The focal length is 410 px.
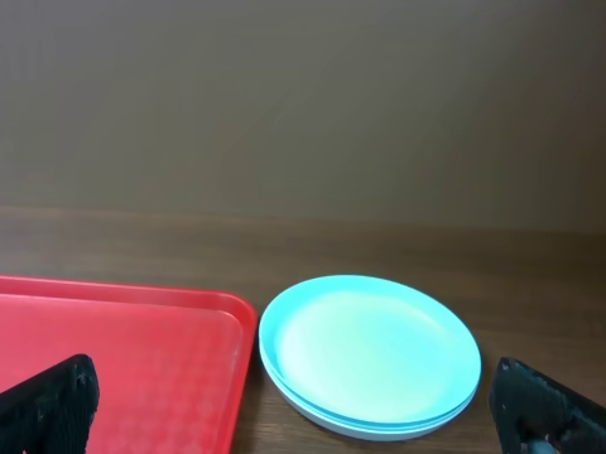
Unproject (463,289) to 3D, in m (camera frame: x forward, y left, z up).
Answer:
(0.482, -0.188, -0.073)

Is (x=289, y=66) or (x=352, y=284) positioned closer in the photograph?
(x=352, y=284)

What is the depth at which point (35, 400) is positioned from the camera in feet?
0.236

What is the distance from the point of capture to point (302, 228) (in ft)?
1.991

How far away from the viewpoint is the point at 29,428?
0.231ft

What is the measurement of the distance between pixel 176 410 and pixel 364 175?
412mm

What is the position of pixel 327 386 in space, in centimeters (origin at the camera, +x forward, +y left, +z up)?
(32.9, -2.0, -12.8)

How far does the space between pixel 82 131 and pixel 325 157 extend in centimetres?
35.3

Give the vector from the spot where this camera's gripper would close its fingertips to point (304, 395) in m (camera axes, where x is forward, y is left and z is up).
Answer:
(0.223, -0.004, -0.097)

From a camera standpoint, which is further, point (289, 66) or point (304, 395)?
point (289, 66)

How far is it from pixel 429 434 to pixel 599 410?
0.871ft

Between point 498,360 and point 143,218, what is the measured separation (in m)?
0.499

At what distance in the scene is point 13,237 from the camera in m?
0.538

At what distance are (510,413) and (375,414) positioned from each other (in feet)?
0.797

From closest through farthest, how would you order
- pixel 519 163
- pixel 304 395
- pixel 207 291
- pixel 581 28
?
pixel 304 395 → pixel 207 291 → pixel 581 28 → pixel 519 163

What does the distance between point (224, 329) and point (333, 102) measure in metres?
0.338

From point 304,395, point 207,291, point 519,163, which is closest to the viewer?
point 304,395

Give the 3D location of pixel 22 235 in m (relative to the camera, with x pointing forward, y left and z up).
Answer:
(0.547, 0.384, -0.011)

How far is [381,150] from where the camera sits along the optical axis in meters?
0.587

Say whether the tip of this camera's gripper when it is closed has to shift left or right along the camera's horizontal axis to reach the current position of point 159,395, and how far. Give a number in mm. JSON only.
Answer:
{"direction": "left", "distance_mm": 110}

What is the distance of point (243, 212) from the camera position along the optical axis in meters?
0.633

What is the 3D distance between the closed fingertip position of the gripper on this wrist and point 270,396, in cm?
25.0

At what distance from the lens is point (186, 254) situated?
523 mm

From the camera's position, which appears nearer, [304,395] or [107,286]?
[304,395]

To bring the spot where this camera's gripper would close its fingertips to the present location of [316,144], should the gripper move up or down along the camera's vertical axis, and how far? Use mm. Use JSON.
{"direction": "up", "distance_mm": 152}

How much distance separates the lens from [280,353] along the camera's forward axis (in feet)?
1.165

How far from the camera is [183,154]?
59.4 centimetres
